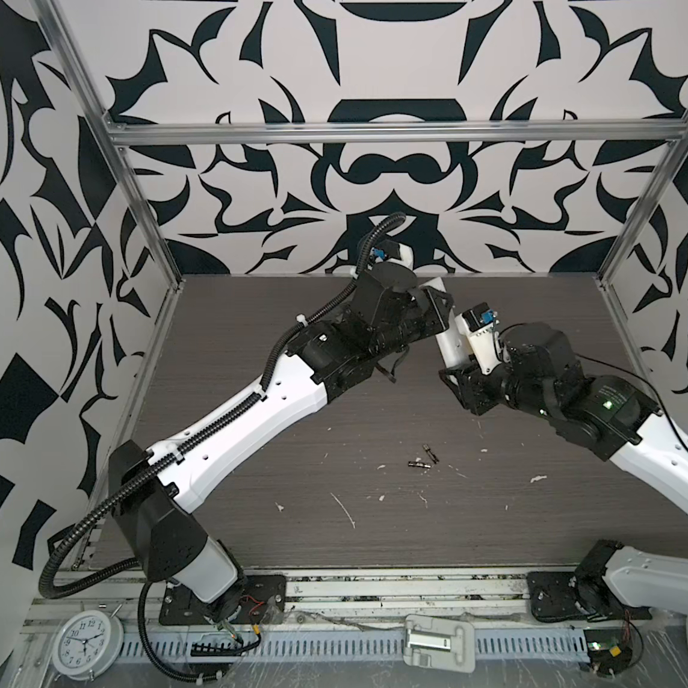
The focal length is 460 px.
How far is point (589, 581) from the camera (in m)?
0.663
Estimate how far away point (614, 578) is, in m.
0.624
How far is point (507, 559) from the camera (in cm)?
79.6
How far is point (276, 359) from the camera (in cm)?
49.7
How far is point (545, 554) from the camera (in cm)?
80.3
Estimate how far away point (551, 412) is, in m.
0.519
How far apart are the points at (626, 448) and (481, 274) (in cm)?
84.9
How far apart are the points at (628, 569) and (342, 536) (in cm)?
45.0
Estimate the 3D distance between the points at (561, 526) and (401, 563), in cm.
29.6
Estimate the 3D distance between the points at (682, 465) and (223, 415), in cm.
45.7
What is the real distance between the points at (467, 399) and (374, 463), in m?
0.334
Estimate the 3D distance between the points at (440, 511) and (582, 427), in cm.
45.0
